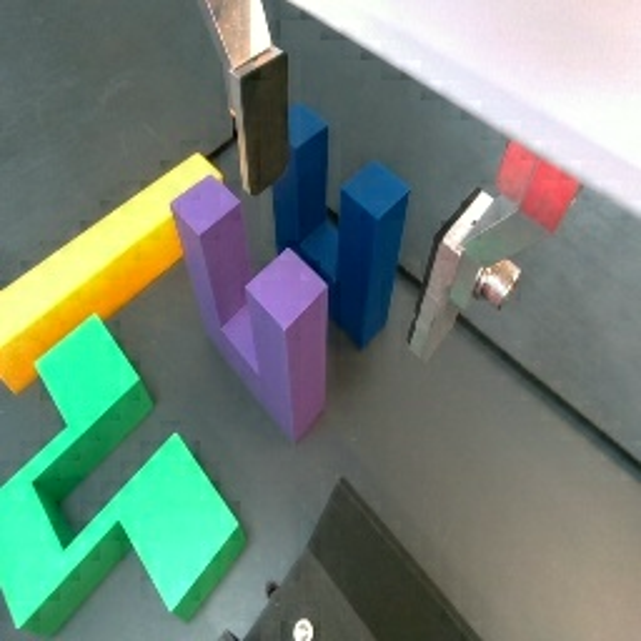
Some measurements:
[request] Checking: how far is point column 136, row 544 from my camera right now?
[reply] 20.8 cm
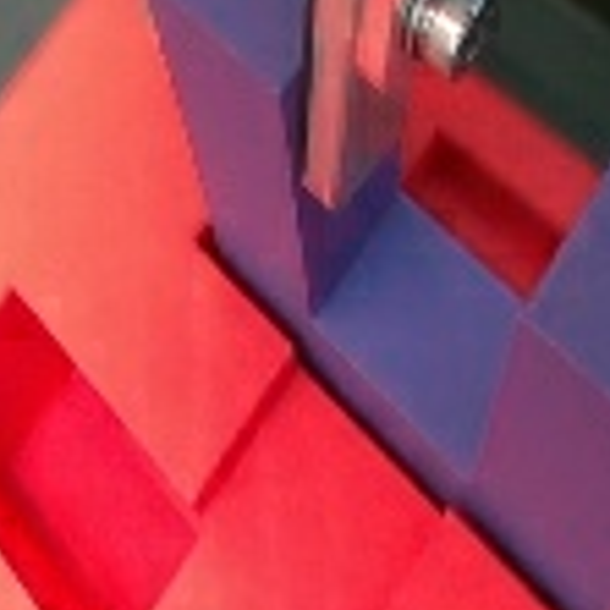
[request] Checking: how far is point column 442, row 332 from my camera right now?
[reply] 18.2 cm
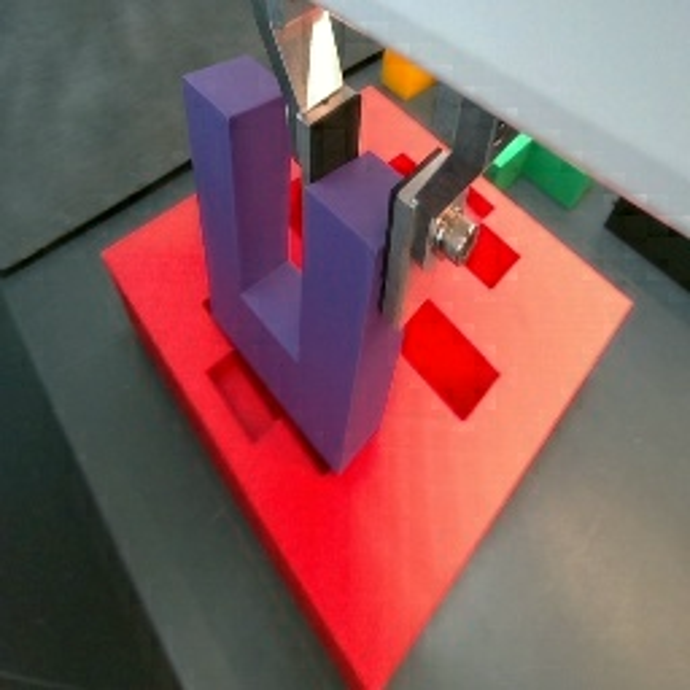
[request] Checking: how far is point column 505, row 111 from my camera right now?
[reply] 7.0 cm
